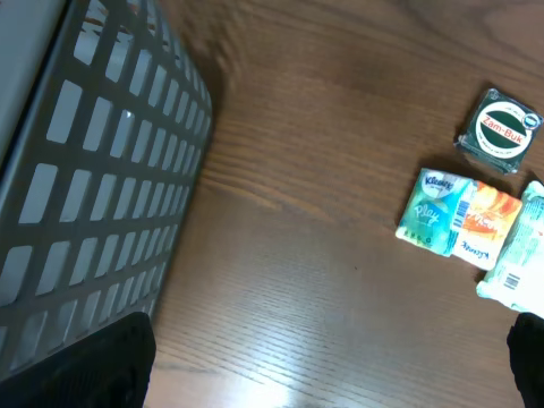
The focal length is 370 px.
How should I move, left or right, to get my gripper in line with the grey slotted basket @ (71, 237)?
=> Left.
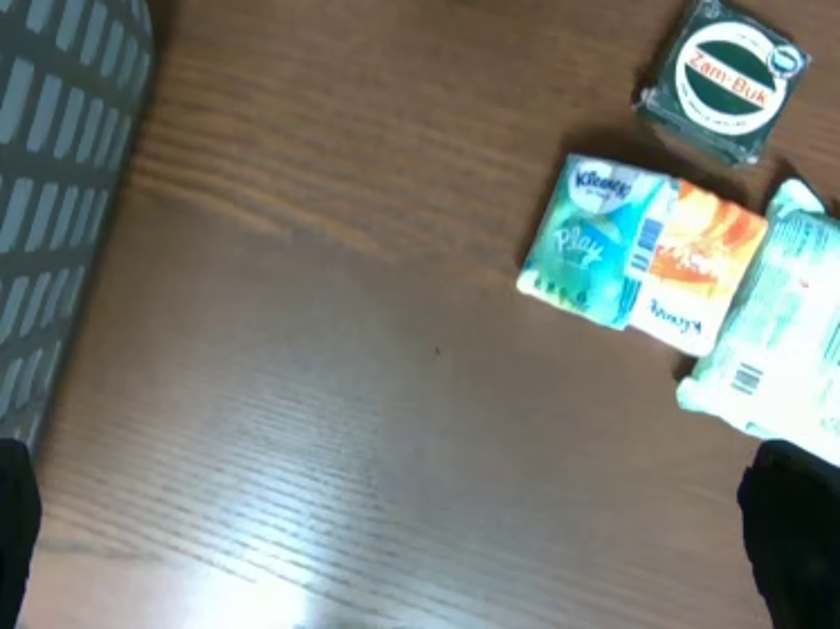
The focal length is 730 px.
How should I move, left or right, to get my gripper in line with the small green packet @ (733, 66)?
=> Right.
